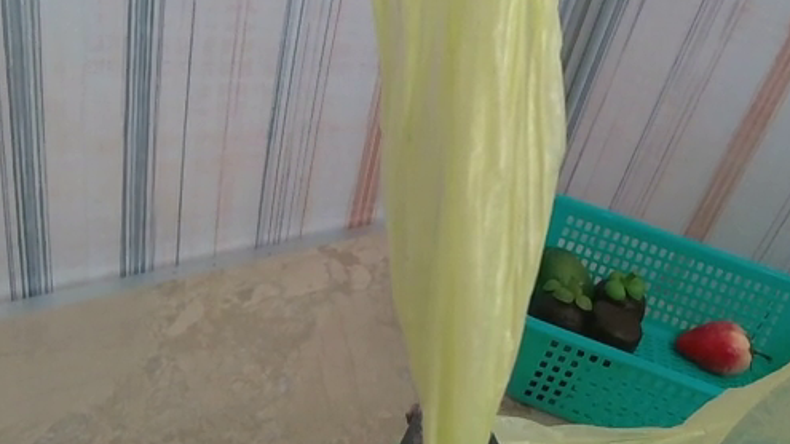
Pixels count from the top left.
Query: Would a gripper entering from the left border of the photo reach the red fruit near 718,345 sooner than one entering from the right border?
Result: No
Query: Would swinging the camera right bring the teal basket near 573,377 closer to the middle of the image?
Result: Yes
